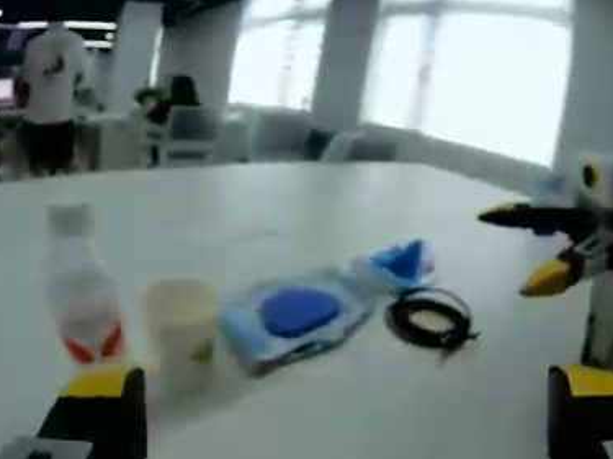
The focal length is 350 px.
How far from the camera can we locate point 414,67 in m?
2.619

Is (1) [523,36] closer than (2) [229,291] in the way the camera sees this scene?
No

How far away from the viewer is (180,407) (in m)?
0.254

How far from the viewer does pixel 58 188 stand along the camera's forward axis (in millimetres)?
733

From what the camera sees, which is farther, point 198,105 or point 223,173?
point 198,105

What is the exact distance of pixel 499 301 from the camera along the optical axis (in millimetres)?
496

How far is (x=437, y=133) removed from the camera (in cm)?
258.4

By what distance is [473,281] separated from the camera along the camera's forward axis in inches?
21.90

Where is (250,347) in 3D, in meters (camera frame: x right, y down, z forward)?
(-0.057, 0.116, 0.327)

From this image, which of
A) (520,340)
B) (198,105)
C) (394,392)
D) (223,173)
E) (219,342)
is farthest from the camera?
(198,105)

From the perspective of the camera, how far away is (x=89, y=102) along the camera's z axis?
183.80 inches

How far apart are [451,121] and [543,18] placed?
1.155 meters

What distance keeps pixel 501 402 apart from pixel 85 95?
6265 mm

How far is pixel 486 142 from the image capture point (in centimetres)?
229.4

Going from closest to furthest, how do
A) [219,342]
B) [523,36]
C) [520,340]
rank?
1. [219,342]
2. [520,340]
3. [523,36]

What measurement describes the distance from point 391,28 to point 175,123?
2051 mm

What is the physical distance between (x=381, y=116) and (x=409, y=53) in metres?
0.636

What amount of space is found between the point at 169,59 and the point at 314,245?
636.9 centimetres

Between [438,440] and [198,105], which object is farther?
[198,105]

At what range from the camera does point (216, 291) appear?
0.441m

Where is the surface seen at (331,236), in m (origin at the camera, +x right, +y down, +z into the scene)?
(0.049, 0.013, 0.693)

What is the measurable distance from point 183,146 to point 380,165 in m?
1.734

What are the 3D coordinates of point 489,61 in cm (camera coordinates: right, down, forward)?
(135.9, -129.1, 214.3)
